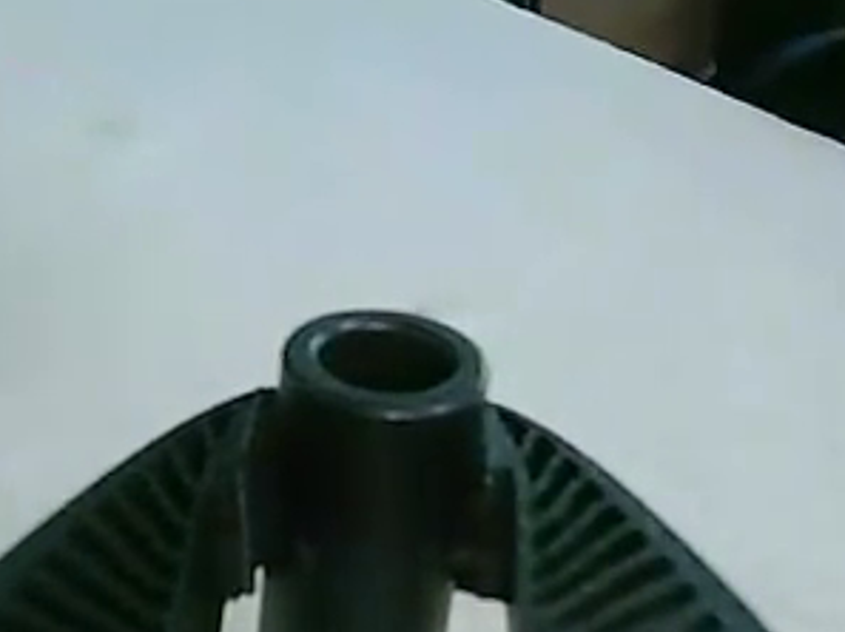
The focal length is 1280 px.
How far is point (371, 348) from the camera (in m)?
0.13
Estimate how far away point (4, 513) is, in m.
0.27
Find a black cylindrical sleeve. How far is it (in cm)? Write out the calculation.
Location: (376, 522)
Endpoints: (264, 495), (453, 535)
Size in pixels = √((453 − 264)² + (535 − 495)²) = 193 px
Physical size ≈ 1.9 cm
Depth = focal length × physical size ÷ size in pixels = 1280 × 1.9 ÷ 193 = 12.6 cm
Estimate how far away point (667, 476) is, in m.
0.31
